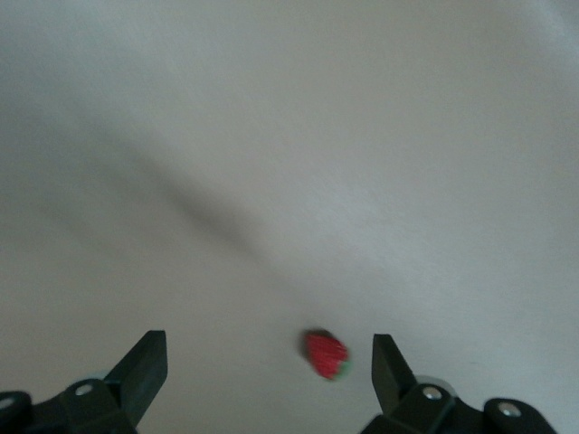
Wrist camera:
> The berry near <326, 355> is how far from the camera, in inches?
10.1 in
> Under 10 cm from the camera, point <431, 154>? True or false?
False
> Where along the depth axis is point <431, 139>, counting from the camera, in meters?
0.264 m
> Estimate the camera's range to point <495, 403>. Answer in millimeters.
99 mm
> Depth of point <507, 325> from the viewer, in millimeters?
304 mm
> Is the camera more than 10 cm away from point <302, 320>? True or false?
True
